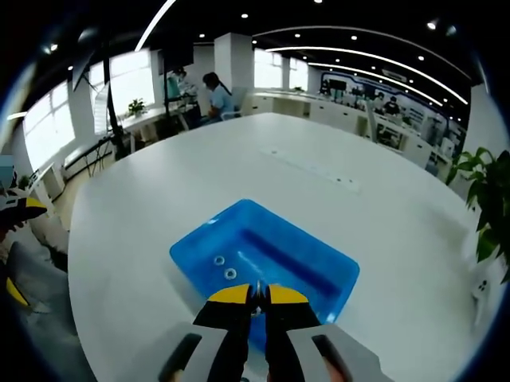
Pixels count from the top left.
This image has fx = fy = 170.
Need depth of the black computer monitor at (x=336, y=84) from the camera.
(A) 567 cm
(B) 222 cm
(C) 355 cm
(C) 355 cm
